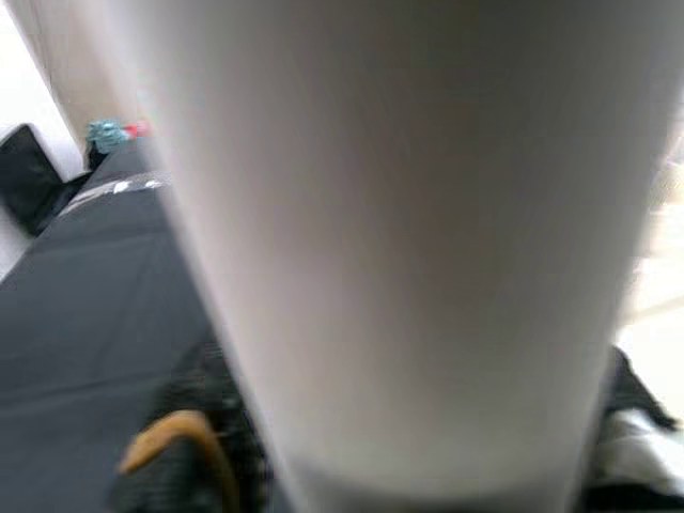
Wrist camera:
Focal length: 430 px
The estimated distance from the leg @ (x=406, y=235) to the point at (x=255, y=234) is 18 mm.
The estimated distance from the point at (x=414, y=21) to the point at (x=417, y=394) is 44 mm.
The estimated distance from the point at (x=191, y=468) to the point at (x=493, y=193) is 57 mm.
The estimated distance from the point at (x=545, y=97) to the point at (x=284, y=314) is 39 mm.
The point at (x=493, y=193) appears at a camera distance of 47 mm.
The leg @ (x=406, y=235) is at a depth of 48 mm.
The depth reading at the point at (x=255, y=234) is 52 mm.
